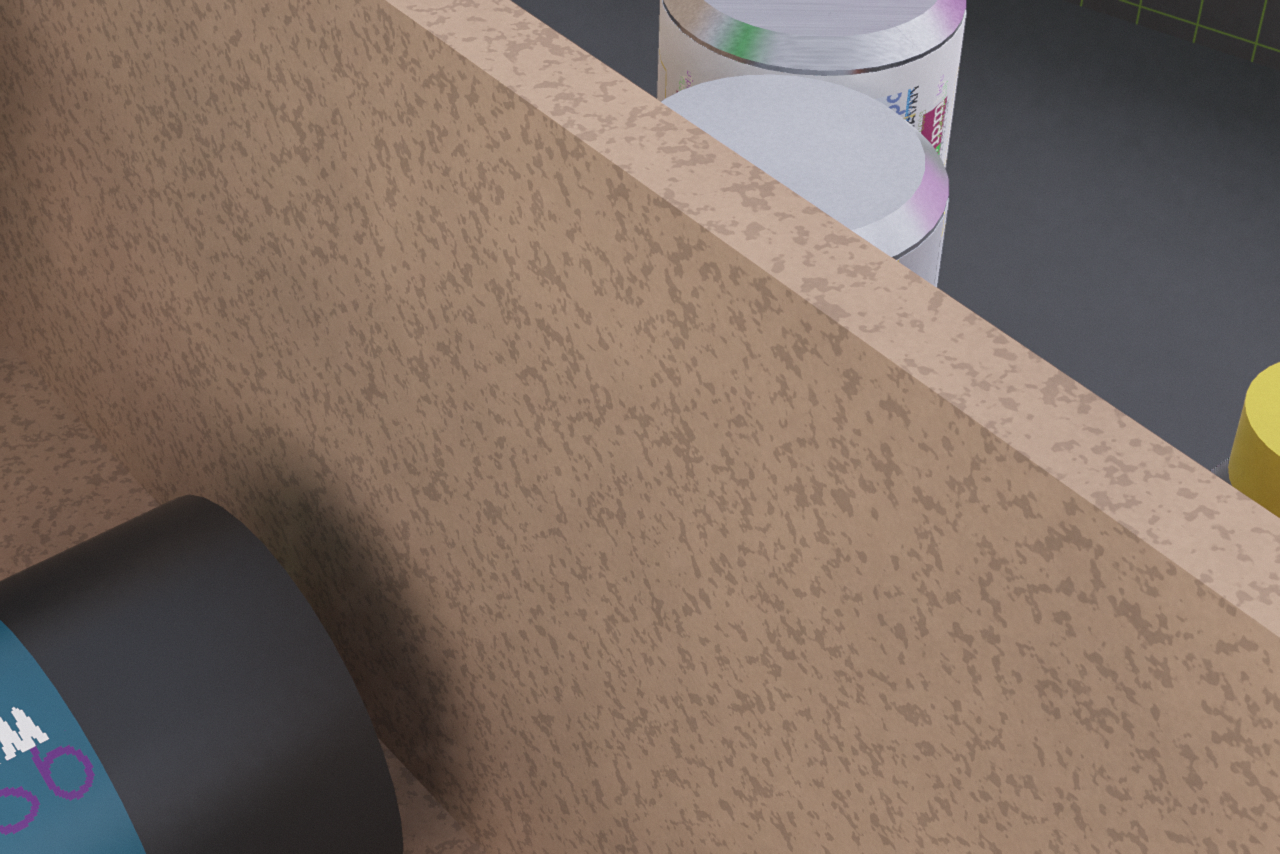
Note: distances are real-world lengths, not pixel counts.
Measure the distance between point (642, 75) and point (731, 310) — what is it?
1.164 feet

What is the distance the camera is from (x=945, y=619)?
24.9cm

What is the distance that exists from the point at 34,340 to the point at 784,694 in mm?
258

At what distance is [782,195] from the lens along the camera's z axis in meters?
0.26

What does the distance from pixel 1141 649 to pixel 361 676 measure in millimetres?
213

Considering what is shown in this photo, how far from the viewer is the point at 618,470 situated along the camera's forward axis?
0.30 m

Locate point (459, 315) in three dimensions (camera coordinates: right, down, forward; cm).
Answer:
(-2.6, -1.6, 31.5)

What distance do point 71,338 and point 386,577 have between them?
0.406 feet

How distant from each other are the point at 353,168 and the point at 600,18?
1.033ft

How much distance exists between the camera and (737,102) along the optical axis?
1.124ft

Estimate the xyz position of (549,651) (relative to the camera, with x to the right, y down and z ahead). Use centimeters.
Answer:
(-1.4, 3.5, 33.7)

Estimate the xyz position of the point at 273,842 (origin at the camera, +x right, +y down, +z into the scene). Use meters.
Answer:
(-0.056, 0.063, 0.331)

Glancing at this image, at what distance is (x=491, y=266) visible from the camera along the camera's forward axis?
301 millimetres

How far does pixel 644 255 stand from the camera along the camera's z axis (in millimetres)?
269

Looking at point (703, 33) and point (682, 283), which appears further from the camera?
point (703, 33)

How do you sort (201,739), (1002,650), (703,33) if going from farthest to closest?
(703,33)
(201,739)
(1002,650)

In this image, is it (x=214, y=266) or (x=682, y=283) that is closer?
(x=682, y=283)

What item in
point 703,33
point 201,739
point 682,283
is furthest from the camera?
point 703,33

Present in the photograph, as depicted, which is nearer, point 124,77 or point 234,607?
point 234,607

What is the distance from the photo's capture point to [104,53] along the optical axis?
15.07 inches

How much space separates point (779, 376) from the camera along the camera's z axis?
0.840 feet

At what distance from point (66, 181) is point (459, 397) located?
0.453 feet

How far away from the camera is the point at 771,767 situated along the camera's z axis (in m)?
0.30
